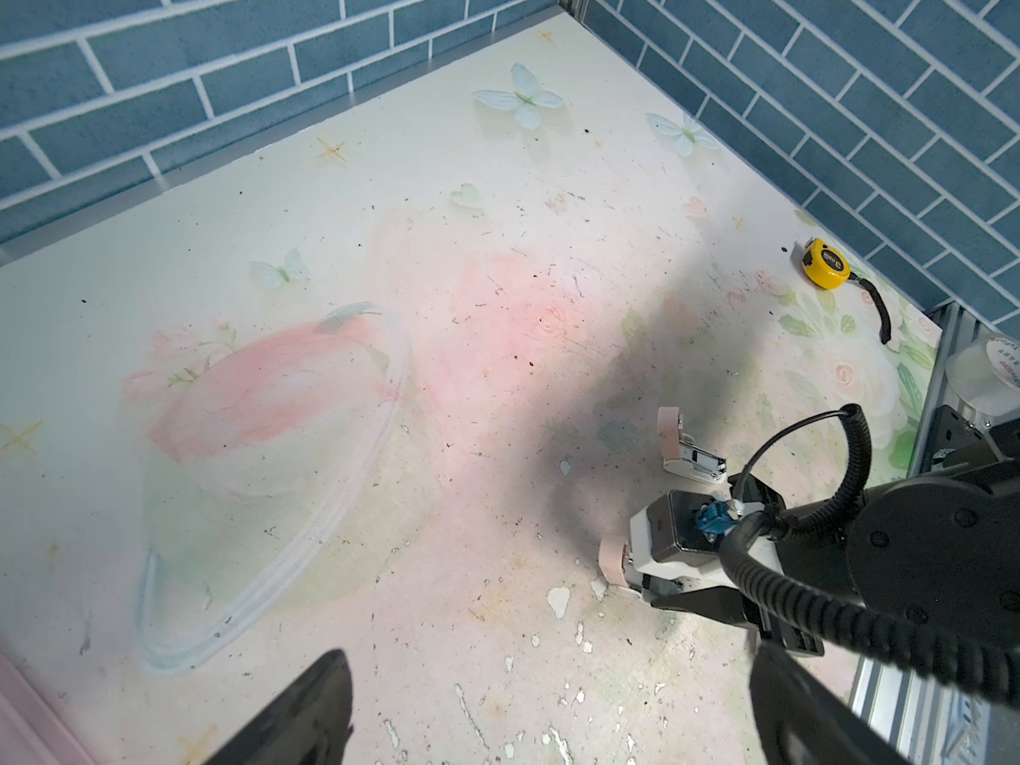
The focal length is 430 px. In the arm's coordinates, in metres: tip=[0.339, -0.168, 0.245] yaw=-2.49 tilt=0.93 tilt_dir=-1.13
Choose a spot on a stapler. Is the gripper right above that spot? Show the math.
Stapler: pixel (672, 431)
Where the gripper would land: (456, 644)
Offset right in the picture ≈ 0.155 m
Offset up in the picture ≈ 0.140 m
Picture right, in the arm's axes = (cos(yaw), sin(yaw)) = (cos(-2.49), sin(-2.49)) = (-0.795, -0.606)
Picture up, in the arm's axes = (-sin(yaw), cos(yaw)) = (0.606, -0.795)
Move = offset right × picture right + offset up × picture up = 0.155 × (-0.795, -0.606) + 0.140 × (0.606, -0.795) = (-0.038, -0.205) m
Target = tip + move = (0.339, -0.168) + (-0.038, -0.205) = (0.301, -0.373) m
Distance to move = √((-0.038)² + (-0.205)²) = 0.208 m
Lined up (within 0.02 m)? 0.208 ≥ 0.02, so no
